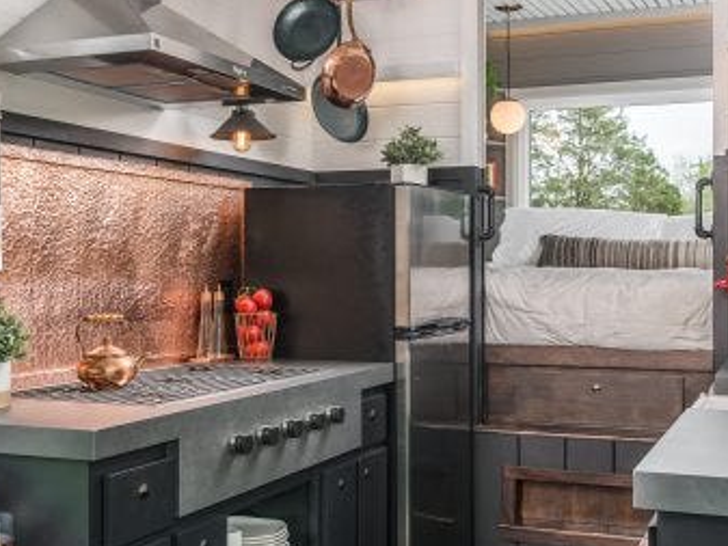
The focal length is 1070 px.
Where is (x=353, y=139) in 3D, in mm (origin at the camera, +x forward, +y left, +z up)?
(4672, 46, 581)

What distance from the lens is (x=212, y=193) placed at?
405 cm

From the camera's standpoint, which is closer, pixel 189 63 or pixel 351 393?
pixel 189 63

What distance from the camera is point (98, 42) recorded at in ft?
9.27

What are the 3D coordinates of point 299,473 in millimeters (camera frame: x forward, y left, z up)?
(3204, 194, -602)

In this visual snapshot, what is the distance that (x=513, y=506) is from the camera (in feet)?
14.3

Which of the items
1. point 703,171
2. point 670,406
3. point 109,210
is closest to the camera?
point 109,210

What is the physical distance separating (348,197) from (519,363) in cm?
114

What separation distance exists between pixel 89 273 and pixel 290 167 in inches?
54.5

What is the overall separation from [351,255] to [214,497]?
137 cm

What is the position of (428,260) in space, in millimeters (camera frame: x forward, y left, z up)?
(4039, -245, 48)

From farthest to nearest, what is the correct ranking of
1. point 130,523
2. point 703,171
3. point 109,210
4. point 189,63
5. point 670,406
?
point 703,171 > point 670,406 > point 109,210 > point 189,63 > point 130,523

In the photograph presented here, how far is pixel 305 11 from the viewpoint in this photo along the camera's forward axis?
4.30 meters

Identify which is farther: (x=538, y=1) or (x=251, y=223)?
(x=538, y=1)

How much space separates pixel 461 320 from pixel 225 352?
1010mm

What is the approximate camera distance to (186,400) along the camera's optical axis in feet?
9.10

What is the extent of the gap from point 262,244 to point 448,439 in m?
1.05

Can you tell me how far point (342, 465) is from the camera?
11.4 feet

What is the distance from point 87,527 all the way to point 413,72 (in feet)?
9.27

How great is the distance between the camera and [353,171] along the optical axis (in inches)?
186

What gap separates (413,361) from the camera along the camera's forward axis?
3.89 m

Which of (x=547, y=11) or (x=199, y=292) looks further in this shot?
(x=547, y=11)

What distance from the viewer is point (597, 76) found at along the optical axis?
23.5ft
